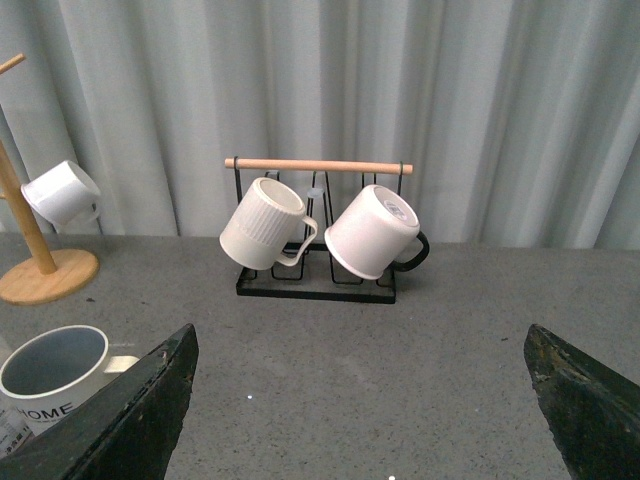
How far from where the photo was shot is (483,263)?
0.647 m

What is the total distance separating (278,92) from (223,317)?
35.1 cm

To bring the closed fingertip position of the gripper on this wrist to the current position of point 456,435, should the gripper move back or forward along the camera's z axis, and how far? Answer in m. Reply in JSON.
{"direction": "forward", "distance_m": 0.280}

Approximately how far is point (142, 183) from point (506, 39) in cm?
59.0

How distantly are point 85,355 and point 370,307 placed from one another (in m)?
0.338

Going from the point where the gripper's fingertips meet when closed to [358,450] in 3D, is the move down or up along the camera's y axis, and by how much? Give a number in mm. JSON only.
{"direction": "down", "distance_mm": 168}

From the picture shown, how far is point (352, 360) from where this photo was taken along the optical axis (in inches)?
18.21

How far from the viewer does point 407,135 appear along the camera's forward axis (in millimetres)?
632

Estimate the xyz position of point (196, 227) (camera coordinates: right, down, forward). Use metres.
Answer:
(-0.225, -0.031, 0.721)

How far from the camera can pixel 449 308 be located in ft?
1.786

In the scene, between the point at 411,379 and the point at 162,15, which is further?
the point at 162,15

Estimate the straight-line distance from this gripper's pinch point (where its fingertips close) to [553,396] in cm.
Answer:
4.7

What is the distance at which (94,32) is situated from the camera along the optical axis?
0.526 meters

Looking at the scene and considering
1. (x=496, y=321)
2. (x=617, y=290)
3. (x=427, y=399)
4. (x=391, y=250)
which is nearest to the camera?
(x=427, y=399)

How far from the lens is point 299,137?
0.632 meters

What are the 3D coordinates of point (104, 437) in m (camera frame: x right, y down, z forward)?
(-0.035, 0.031, 0.063)

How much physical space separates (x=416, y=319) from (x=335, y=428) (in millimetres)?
195

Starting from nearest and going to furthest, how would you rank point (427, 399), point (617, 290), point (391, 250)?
point (427, 399), point (391, 250), point (617, 290)

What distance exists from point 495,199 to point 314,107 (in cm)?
36.1

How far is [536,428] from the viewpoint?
0.387 metres

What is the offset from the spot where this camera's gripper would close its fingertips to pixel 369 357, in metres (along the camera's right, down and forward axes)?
(0.049, 0.110, 0.367)

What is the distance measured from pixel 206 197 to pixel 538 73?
55.9 cm

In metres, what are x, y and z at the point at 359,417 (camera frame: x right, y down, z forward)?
(0.039, 0.173, 0.397)

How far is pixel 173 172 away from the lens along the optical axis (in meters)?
0.673

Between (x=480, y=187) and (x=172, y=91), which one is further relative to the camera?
(x=480, y=187)

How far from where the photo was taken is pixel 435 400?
16.34 inches
